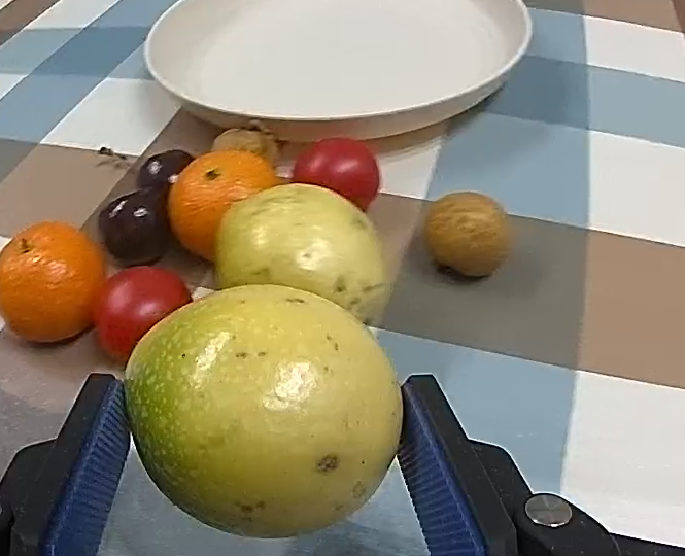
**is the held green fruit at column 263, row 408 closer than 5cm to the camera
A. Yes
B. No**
B.

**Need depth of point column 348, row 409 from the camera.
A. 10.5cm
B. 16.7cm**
A.

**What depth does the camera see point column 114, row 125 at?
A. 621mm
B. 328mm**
B.

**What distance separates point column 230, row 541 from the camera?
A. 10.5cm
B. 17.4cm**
B.

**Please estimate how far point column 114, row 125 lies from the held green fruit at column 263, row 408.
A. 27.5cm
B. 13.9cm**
A.

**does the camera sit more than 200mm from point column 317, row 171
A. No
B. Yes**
B.

